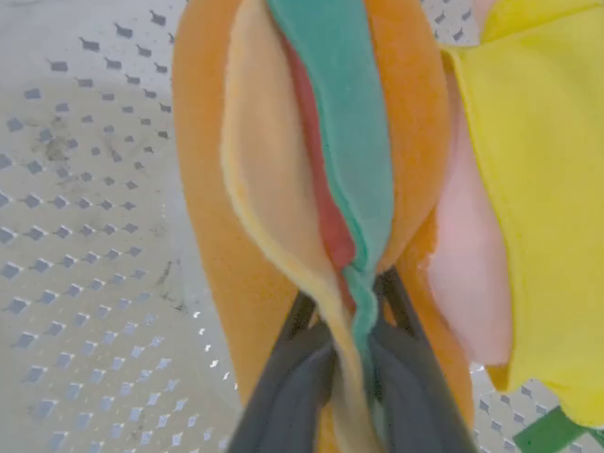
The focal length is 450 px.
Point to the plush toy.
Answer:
[570,197]

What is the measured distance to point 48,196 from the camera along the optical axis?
0.200 m

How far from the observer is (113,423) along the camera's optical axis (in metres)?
0.209

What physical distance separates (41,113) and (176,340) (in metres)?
0.141

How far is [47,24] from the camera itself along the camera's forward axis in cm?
15.3

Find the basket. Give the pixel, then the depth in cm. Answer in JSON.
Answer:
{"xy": [81, 309], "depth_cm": 21.1}

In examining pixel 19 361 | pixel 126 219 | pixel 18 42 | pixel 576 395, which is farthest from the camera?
pixel 126 219

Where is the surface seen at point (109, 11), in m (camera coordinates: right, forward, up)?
(-0.063, 0.158, 0.071)

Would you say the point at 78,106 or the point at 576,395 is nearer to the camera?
the point at 576,395

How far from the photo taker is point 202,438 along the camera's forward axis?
0.252 metres

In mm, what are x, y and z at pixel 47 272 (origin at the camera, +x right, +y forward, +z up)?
(-103, 196, -19)

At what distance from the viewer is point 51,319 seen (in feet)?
0.636

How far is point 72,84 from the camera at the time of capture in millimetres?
185

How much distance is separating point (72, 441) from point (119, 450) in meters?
0.026

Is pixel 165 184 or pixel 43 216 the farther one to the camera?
pixel 165 184

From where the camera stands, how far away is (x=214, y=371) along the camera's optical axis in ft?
0.905

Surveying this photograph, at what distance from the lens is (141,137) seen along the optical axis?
242 mm

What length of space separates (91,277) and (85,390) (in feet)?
0.168

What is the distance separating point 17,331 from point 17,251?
0.098ft
